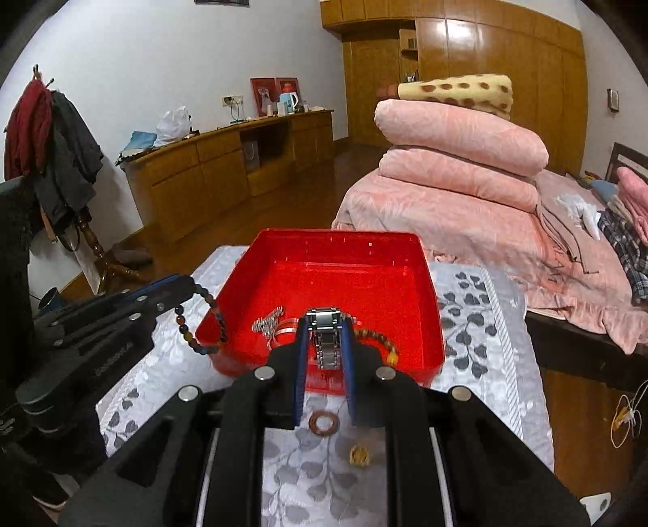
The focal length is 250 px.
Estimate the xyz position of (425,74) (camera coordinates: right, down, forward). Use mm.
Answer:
(1235, -2337, 2183)

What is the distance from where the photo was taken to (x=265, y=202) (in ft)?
6.23

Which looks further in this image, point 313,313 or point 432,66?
point 432,66

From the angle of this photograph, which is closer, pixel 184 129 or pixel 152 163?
pixel 152 163

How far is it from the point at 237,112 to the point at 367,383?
252.9 centimetres

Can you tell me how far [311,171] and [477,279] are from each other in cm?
235.6

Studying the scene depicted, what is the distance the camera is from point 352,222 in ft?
2.63

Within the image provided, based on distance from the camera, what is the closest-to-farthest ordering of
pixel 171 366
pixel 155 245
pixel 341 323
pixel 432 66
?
pixel 341 323 < pixel 171 366 < pixel 155 245 < pixel 432 66

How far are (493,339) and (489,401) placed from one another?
0.307ft

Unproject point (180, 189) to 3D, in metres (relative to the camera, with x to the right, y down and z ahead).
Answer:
(-0.916, -0.483, 1.334)

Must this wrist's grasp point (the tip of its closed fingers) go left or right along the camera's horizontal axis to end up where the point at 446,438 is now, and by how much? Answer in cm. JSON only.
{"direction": "right", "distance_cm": 3.3}

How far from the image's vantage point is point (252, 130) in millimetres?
1806

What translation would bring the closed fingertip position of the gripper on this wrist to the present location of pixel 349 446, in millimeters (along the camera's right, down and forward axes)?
(22, 136, 63)

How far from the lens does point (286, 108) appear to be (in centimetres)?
194.1

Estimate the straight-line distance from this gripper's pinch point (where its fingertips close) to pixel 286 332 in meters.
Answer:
0.19

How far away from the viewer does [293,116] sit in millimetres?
1975

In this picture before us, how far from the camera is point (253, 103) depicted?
2.04m

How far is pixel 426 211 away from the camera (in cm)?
69.6

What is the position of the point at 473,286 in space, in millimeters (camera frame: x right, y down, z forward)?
(238, 33, 346)

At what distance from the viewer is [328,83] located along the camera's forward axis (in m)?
2.88

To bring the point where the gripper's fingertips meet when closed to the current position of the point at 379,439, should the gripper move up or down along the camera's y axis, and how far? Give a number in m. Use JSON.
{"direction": "down", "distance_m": 0.131}

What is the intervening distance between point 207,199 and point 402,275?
5.117 ft

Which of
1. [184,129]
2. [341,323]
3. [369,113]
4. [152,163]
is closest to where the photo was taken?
[341,323]

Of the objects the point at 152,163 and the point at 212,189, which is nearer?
the point at 152,163

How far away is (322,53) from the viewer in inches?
99.90

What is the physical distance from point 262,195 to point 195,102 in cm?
105.8

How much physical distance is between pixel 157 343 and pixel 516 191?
1041mm
